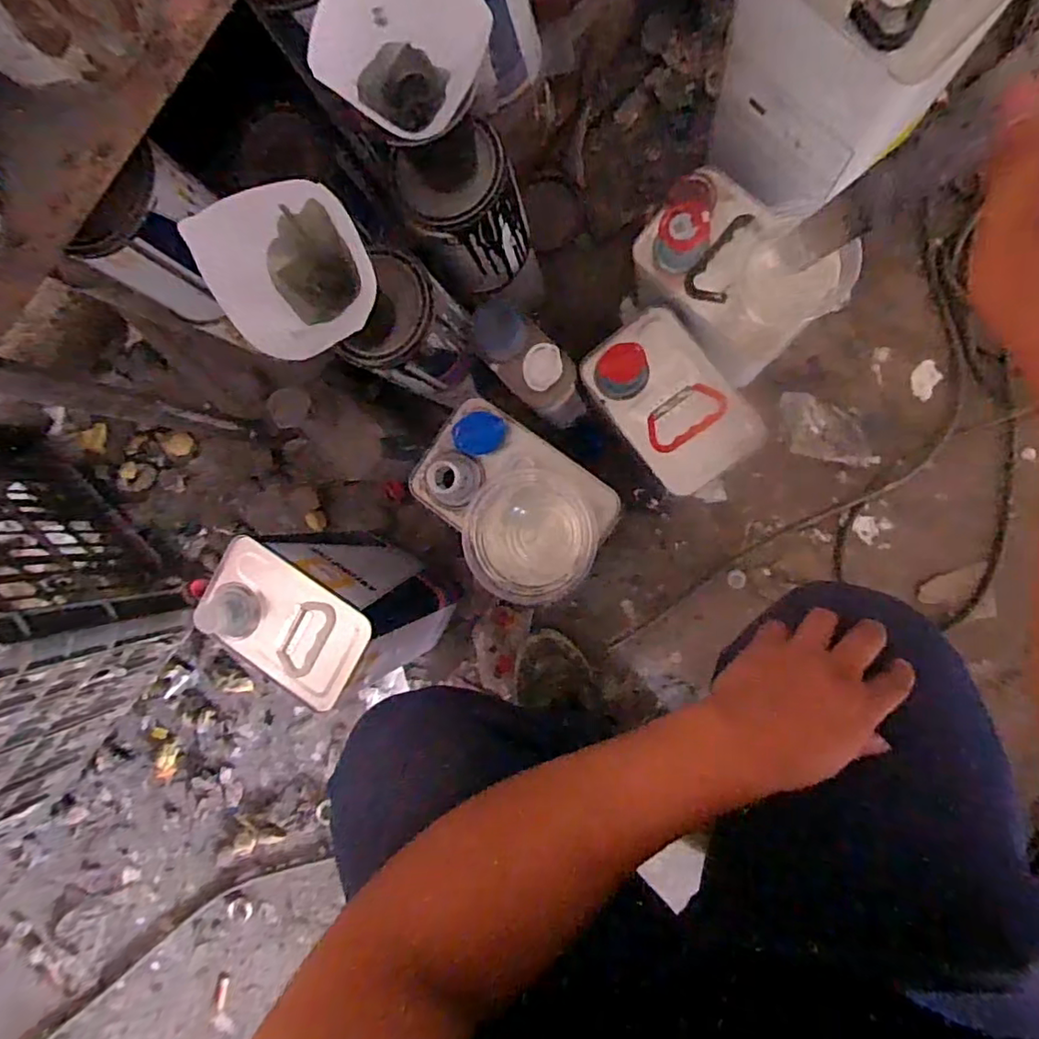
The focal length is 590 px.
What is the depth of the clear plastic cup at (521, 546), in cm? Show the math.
Endpoints: (576, 493), (483, 587)
Real size: about 10.0 cm
Size in the image = sqrt((576 - 483)^2 + (587 - 493)^2) = 132 px
Distance from the camera = focal length * real size / size in the image = 590 * 10.0 / 132 = 44.7 cm
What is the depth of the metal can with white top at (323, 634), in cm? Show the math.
Endpoints: (192, 615), (453, 615)
Real size: about 29.0 cm
Size in the image = 453 - 192 = 261 px
Distance from the camera = focal length * real size / size in the image = 590 * 29.0 / 261 = 65.6 cm
